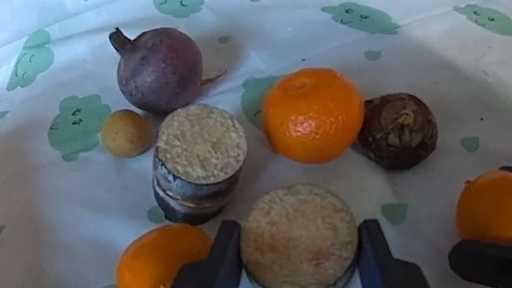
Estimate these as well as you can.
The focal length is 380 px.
<question>which is narrower irl: the small yellow fruit seen at (128, 137) or the dark brown fruit seen at (398, 134)?
(A) the small yellow fruit (B) the dark brown fruit</question>
<answer>(A)</answer>
<question>To bring the dark brown fruit seen at (398, 134) to the small yellow fruit seen at (128, 137), should the robot move it toward the left or the right side of the image?
(A) left (B) right</question>
<answer>(A)</answer>
<question>To reach the dark brown fruit seen at (398, 134), which way would the purple fruit seen at (159, 75) need to slide across the image, right or left?
(A) right (B) left</question>
<answer>(A)</answer>
<question>Up or down in the image: which way must the small yellow fruit seen at (128, 137) move to reach the purple fruit seen at (159, 75)?
(A) up (B) down</question>
<answer>(A)</answer>
<question>vertically in the picture, does the purple fruit seen at (159, 75) go down or up to reach the dark brown fruit seen at (398, 134)?
(A) down (B) up</question>
<answer>(A)</answer>
